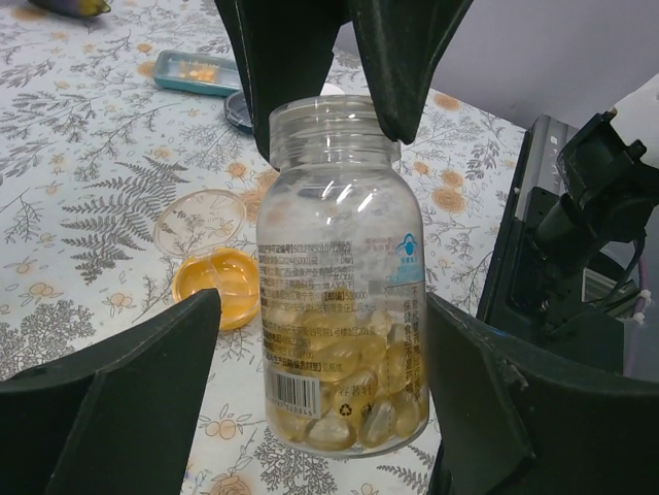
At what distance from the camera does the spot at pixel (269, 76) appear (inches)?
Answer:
About 5.1 in.
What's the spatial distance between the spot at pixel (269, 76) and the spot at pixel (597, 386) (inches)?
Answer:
About 4.6 in.
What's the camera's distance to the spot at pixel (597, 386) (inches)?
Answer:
About 2.5 in.
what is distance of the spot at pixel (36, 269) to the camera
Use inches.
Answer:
About 12.5 in.
